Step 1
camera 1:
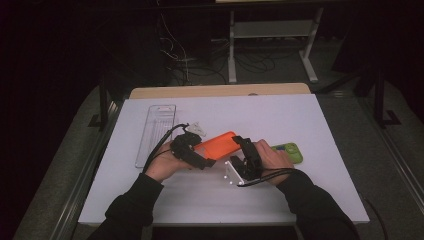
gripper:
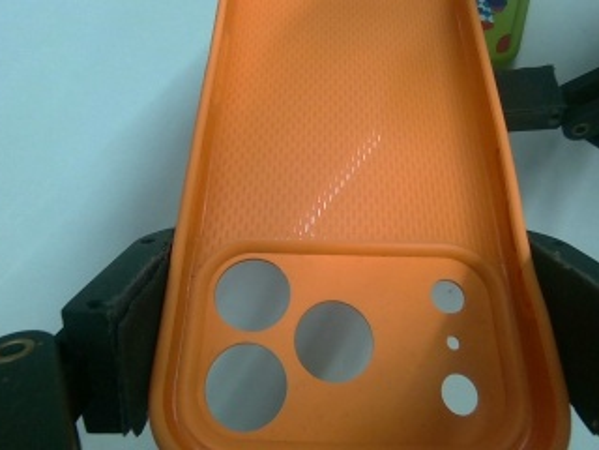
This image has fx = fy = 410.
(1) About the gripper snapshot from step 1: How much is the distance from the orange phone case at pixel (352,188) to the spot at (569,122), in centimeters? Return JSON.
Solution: {"answer_cm": 9.3}
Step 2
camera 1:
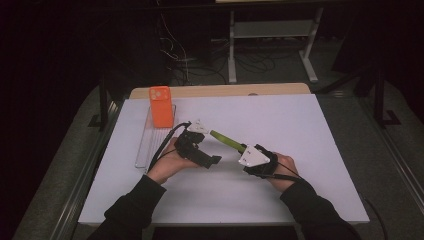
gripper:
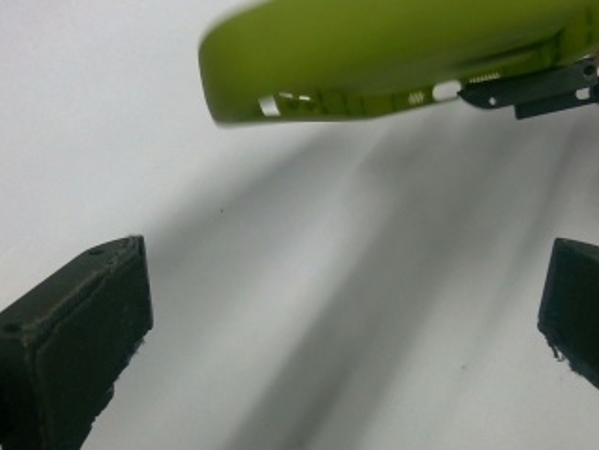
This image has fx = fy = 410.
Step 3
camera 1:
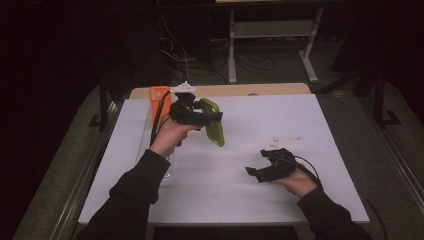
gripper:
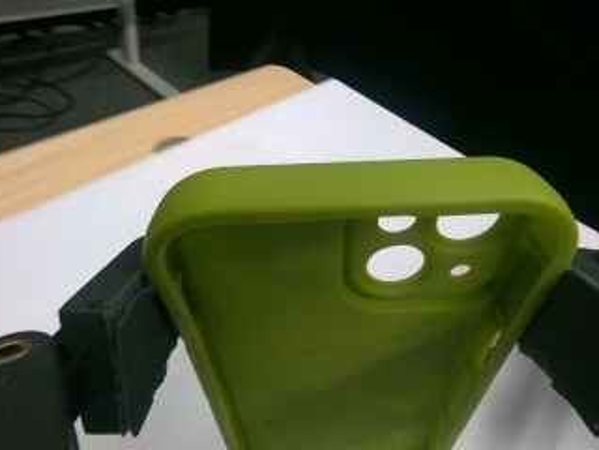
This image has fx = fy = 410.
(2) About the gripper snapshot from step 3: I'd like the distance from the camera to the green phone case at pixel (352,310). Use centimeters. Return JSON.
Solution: {"answer_cm": 8.9}
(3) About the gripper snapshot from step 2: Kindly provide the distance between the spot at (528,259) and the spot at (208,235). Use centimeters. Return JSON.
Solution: {"answer_cm": 15.3}
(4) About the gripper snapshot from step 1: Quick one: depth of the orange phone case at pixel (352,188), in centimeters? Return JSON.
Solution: {"answer_cm": 9.0}
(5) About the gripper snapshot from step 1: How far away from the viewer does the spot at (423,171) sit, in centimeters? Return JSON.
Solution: {"answer_cm": 9.2}
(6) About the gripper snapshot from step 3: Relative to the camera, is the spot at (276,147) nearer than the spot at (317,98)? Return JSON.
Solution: {"answer": true}
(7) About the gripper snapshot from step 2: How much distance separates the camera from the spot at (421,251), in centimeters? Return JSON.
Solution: {"answer_cm": 19.0}
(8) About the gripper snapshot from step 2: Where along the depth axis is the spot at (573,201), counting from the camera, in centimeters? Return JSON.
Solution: {"answer_cm": 21.0}
